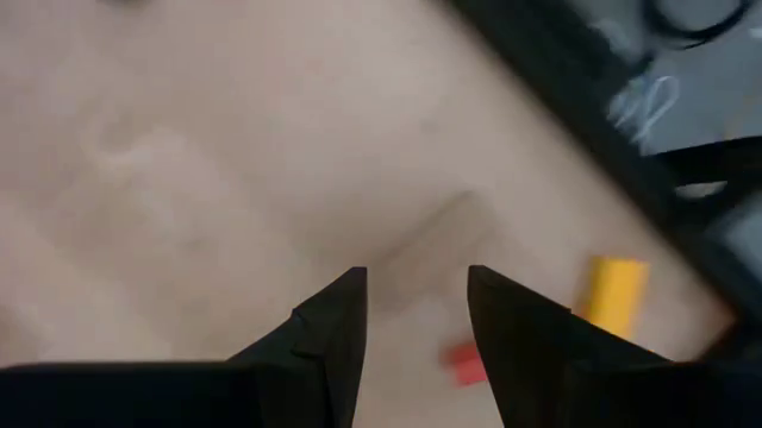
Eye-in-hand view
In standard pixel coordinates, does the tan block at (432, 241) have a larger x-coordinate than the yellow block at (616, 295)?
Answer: no
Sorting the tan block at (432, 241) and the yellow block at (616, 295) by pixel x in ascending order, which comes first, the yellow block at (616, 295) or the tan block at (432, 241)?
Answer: the tan block
